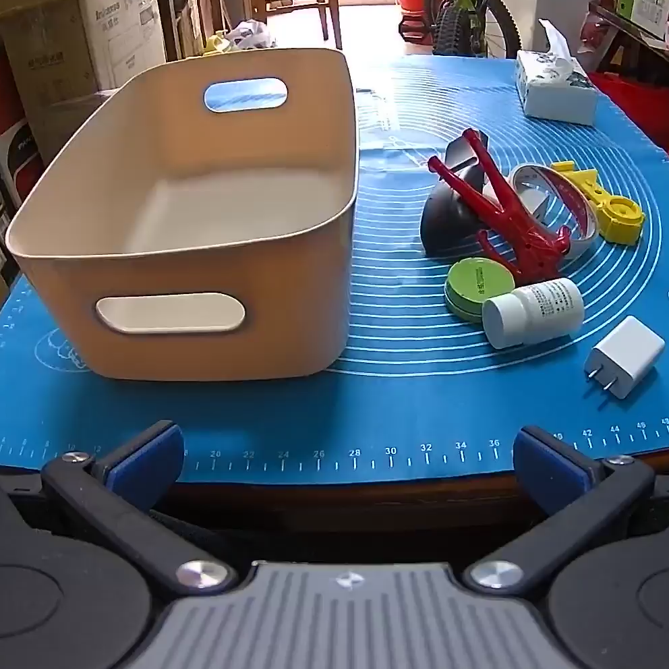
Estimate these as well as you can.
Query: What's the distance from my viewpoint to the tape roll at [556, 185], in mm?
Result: Approximately 405 millimetres.
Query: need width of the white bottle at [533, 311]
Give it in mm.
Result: Something like 37 millimetres.
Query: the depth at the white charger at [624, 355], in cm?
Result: The depth is 27.8 centimetres.
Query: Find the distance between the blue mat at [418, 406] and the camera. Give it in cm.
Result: 28.8 centimetres or so.
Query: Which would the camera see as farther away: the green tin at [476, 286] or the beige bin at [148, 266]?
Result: The more distant is the green tin.
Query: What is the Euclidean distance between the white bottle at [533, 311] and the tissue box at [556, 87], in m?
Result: The distance is about 0.379 metres.
